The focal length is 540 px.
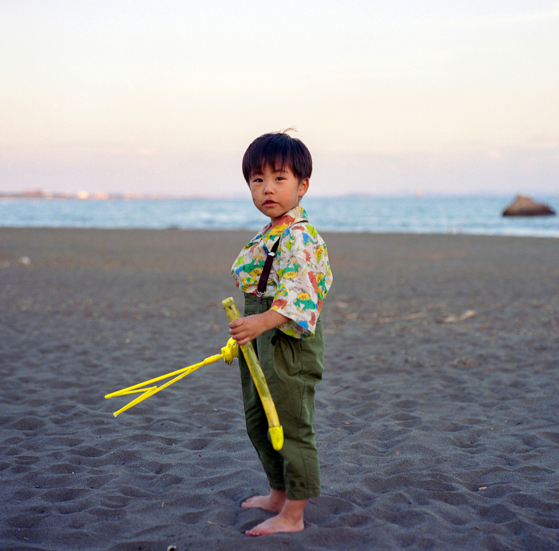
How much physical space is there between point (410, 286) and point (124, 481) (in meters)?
7.97

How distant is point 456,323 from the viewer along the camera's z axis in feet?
23.1

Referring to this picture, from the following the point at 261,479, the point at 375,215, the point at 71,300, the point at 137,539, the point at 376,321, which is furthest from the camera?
the point at 375,215

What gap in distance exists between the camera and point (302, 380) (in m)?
2.21

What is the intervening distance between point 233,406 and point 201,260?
34.6 feet

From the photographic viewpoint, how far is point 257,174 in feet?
7.23

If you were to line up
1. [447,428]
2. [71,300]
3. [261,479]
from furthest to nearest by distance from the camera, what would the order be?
[71,300] → [447,428] → [261,479]

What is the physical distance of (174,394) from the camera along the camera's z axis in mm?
4473

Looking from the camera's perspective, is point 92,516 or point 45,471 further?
point 45,471

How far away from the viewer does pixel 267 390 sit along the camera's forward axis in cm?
209

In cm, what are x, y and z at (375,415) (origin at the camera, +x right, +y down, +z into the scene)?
(69, 101, 392)

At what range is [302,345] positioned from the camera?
2.20m

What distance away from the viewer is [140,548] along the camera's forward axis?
7.21 feet

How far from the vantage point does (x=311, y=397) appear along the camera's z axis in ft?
7.38

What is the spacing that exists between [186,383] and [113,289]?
5.53 m

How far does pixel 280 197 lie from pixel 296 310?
473 mm

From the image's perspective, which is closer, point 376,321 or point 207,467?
point 207,467

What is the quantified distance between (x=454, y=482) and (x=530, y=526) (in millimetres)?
489

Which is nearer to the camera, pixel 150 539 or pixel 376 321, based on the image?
pixel 150 539

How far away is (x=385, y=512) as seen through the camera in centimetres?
251

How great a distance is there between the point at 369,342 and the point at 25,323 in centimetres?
431

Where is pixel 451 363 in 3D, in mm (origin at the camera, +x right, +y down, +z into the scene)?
(1673, 854, 5270)

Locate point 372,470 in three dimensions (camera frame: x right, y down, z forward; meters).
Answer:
(0.51, 1.07, 2.98)
